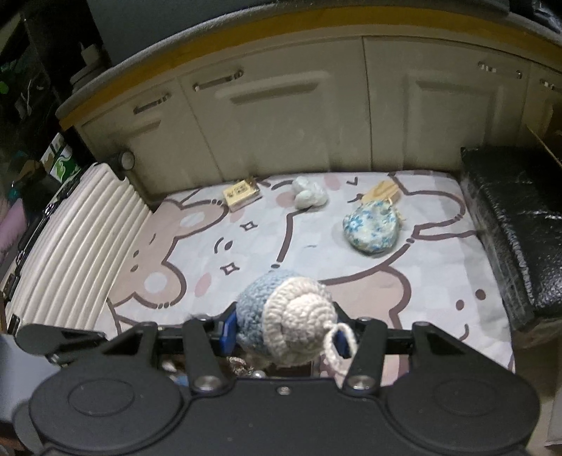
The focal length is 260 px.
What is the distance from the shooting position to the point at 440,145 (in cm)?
43.5

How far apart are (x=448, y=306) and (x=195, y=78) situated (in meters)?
0.569

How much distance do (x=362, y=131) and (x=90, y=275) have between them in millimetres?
629

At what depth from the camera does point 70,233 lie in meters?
0.383

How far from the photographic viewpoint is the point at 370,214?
15.86 inches

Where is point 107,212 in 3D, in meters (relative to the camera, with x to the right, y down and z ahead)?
(-0.393, -0.073, 0.474)

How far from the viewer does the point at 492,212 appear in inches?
12.36

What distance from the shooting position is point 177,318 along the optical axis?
394mm

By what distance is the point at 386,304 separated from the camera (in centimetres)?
33.3

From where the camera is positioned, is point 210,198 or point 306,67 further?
point 210,198

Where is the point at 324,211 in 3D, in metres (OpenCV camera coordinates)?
(0.070, -0.062, 0.478)

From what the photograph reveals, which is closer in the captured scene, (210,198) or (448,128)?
(448,128)

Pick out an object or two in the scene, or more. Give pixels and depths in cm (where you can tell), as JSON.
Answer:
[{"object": "small tan box", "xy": [242, 194], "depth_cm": 53.4}, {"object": "ribbed white case", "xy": [70, 252], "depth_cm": 38.5}, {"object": "mat", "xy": [315, 252], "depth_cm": 41.9}, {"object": "blue floral pouch", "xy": [372, 228], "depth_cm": 39.0}, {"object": "black wrapped block", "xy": [516, 225]}]

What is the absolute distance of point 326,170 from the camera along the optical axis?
1.789 feet

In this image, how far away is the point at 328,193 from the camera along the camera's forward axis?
0.504 meters

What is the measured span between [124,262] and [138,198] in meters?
0.168

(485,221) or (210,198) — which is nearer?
(485,221)

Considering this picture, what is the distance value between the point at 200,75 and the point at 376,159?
0.388 meters
